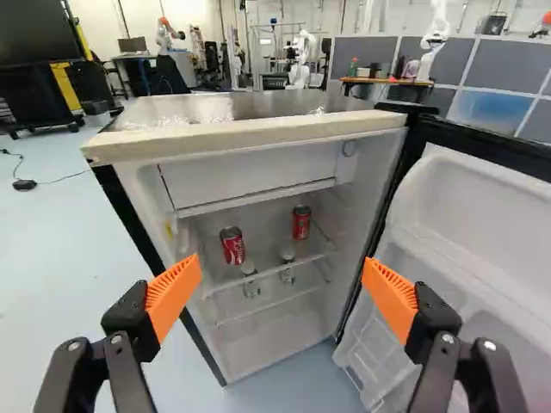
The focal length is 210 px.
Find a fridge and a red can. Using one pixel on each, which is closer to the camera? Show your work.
Fridge: at (259, 353), depth ≈ 74.8 cm
Red can: at (231, 245), depth ≈ 54.0 cm
Depths: 54.0 < 74.8
Closer to the camera: red can
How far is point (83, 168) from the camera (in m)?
2.082
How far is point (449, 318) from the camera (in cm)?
10.8
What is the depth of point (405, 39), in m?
2.500
